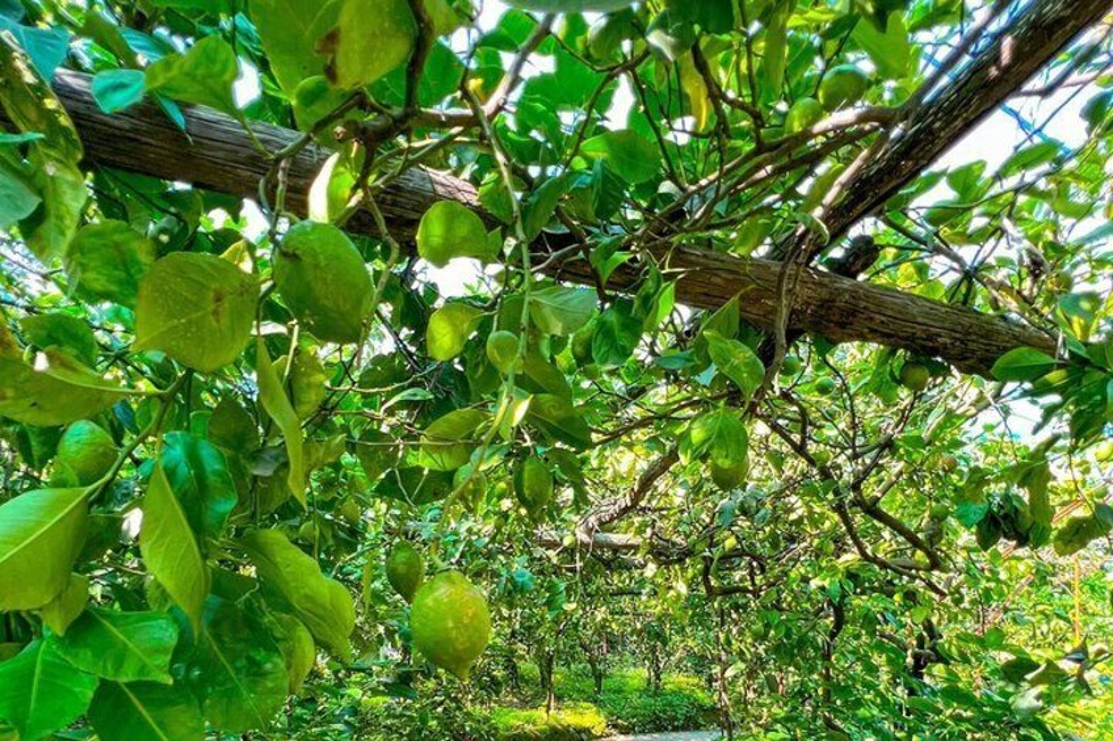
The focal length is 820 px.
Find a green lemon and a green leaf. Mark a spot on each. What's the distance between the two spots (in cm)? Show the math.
Green lemon: pixel (323, 281), depth ≈ 53.5 cm
Green leaf: pixel (172, 548), depth ≈ 48.7 cm
Gap in the image plane ≈ 18.1 cm
Depth gap = 53.5 - 48.7 = 4.8 cm
Straight-line distance = √(gap in the image plane² + depth gap²) = √(18.1² + 4.8²) = 18.7 cm
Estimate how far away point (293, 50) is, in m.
0.575
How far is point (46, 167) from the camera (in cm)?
69.9
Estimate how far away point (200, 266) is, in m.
0.497
